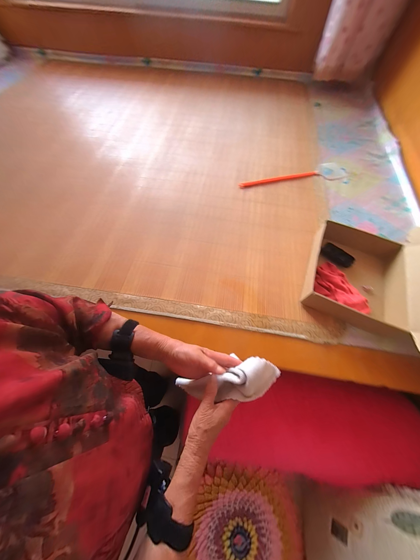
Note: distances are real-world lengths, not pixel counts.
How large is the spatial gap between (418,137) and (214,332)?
114.2 centimetres

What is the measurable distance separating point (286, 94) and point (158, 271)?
134.5 centimetres

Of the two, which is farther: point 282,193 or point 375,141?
point 375,141

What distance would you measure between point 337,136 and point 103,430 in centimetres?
143.8

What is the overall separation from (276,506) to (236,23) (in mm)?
2759

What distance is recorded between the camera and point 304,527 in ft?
1.89

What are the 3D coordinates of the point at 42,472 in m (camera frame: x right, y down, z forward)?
(-0.133, 0.154, 0.145)

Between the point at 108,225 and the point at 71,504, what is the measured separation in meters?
0.75

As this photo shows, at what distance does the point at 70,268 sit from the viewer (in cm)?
60.5

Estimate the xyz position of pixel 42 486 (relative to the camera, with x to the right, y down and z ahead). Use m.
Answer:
(-0.130, 0.161, 0.141)

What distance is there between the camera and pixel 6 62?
1.21 meters

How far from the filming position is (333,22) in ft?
2.83

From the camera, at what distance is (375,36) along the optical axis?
0.88 metres

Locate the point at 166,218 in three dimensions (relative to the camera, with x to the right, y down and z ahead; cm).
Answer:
(-17.3, -24.2, 72.3)

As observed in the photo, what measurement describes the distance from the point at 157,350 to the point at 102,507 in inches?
7.18

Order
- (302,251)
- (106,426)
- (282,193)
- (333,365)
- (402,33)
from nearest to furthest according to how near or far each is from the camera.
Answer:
(106,426) < (333,365) < (302,251) < (282,193) < (402,33)

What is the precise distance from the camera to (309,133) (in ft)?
3.18

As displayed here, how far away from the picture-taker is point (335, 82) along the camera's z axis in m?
1.07

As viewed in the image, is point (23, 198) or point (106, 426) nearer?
point (106, 426)

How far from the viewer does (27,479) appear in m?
0.14

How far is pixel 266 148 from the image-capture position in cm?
90.8

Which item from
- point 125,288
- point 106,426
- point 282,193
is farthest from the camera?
point 282,193

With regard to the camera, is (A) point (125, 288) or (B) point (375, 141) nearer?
(A) point (125, 288)
